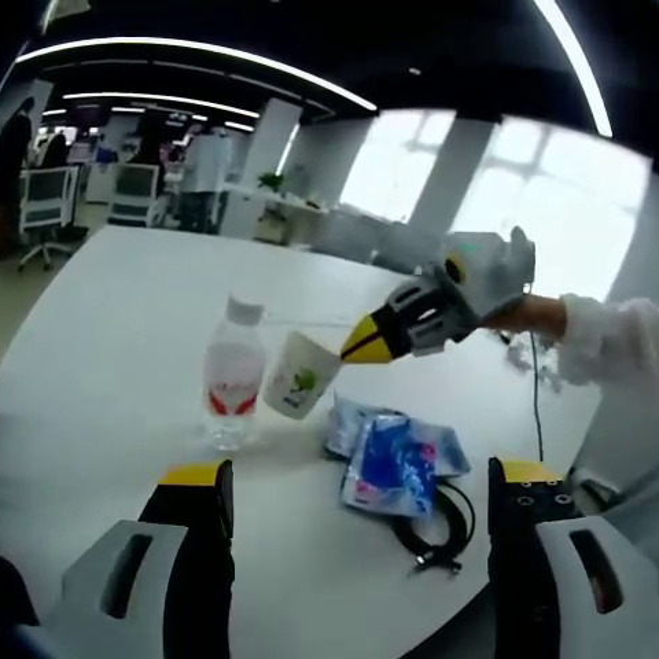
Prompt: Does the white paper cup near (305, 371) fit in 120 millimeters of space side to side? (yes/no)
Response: yes

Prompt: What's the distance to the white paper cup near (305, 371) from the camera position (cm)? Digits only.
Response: 28.1

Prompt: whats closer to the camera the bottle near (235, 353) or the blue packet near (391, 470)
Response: bottle

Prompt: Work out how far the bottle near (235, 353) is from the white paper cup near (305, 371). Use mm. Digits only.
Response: 75

